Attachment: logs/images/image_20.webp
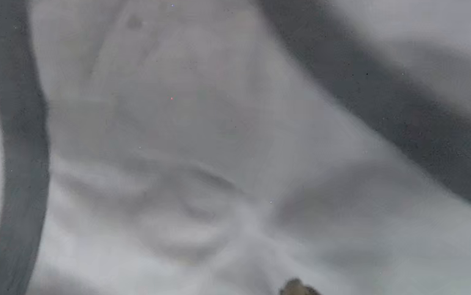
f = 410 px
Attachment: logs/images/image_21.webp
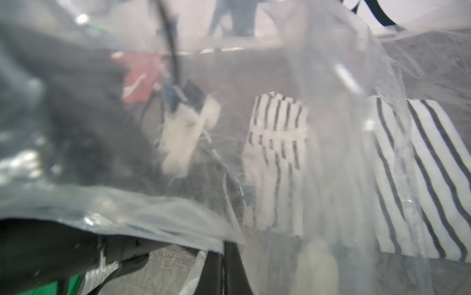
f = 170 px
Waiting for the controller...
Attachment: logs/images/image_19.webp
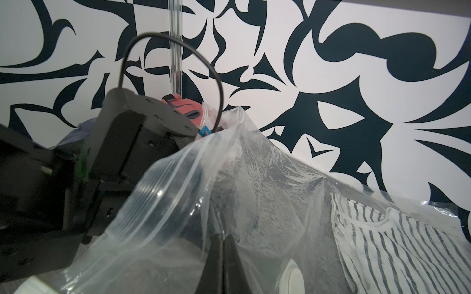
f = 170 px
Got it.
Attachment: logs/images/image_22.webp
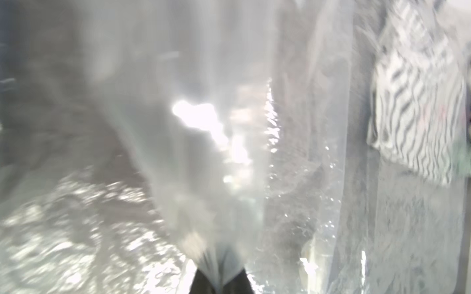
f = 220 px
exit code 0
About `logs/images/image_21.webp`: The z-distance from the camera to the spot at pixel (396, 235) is 178 millimetres.
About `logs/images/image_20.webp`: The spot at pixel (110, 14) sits 134 millimetres from the camera.
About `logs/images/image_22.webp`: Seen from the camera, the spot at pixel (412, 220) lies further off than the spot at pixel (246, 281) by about 300 millimetres.
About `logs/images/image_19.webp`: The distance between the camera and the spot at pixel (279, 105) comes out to 518 millimetres.
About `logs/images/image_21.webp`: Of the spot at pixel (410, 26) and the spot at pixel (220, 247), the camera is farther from the spot at pixel (410, 26).
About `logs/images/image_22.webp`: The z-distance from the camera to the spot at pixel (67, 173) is 111 millimetres.
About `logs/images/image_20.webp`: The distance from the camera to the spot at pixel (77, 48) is 133 millimetres.
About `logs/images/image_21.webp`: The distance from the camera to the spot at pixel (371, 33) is 303 millimetres.
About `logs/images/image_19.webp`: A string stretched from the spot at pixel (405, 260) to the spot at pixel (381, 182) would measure 201 millimetres.
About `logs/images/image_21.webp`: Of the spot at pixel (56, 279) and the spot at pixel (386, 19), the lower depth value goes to the spot at pixel (56, 279).
